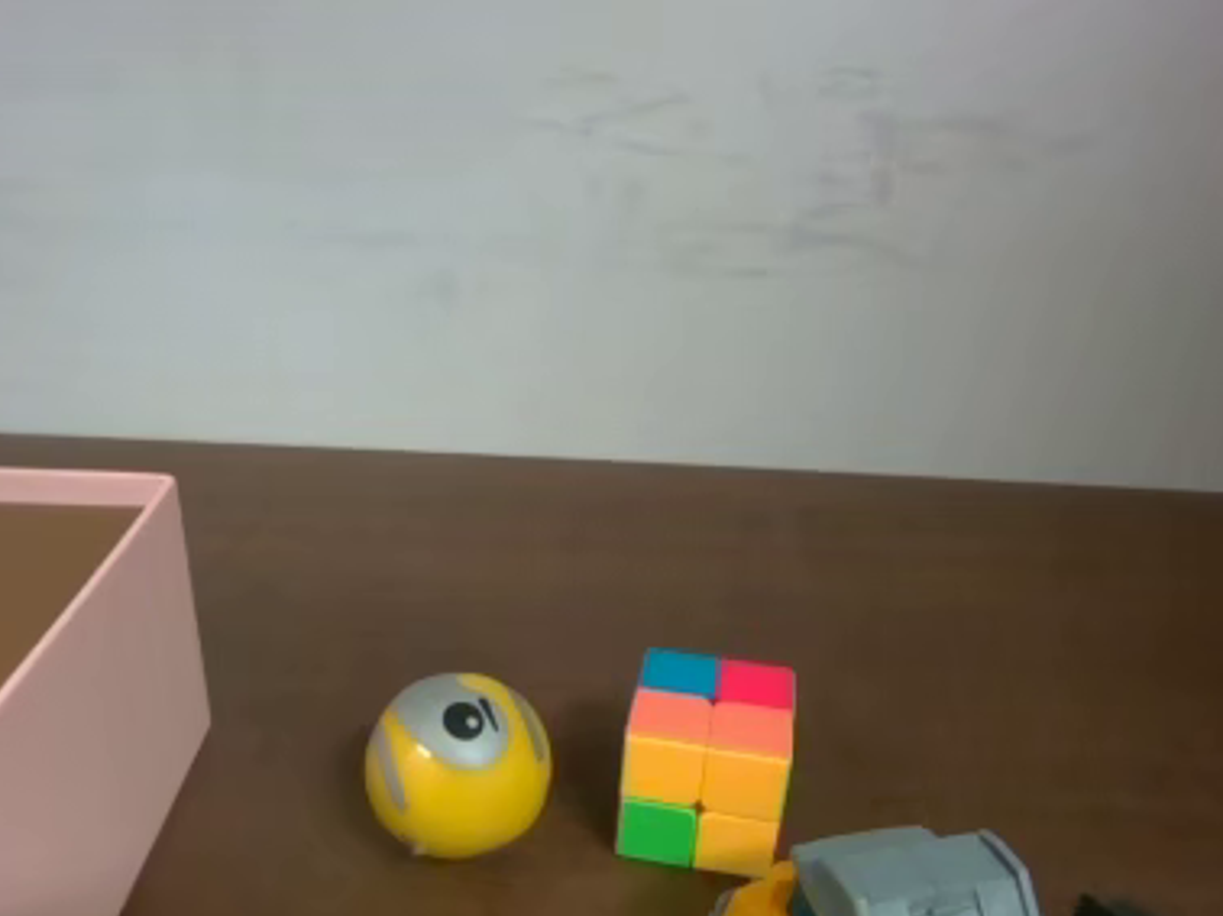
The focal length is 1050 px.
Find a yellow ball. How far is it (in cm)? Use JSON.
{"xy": [457, 768], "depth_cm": 30.4}
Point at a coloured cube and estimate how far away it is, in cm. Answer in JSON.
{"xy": [706, 755], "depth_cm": 31.3}
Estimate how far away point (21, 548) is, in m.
0.357
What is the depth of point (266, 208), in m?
0.567
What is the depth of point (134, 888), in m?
0.325
